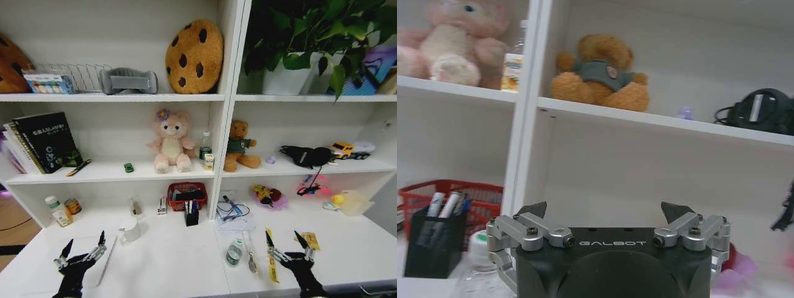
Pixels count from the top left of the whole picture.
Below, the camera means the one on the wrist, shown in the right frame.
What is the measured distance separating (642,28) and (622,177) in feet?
1.371

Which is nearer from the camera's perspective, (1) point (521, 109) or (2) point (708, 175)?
(1) point (521, 109)

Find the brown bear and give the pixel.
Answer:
(599, 74)

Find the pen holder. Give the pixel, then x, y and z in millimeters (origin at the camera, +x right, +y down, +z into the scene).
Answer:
[434, 238], at (-276, 153, 422)

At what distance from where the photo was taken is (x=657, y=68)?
2.218 ft

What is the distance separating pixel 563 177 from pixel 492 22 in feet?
1.411

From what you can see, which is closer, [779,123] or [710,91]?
[779,123]

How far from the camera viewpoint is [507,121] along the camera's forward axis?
2.222ft

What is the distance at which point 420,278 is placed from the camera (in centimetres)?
41.6

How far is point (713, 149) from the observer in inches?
27.15

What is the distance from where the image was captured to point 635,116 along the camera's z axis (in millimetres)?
447

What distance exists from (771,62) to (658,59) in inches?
12.78

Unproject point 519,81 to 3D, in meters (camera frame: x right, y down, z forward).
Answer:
(-0.133, -0.126, 0.439)

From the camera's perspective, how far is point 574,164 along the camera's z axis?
68.7 cm

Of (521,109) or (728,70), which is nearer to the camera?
(521,109)

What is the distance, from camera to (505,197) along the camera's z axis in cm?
44.8

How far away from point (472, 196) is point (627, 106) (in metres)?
0.492

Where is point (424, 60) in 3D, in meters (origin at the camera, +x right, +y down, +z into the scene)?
(-0.360, -0.195, 0.516)

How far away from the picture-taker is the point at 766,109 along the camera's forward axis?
1.605 ft
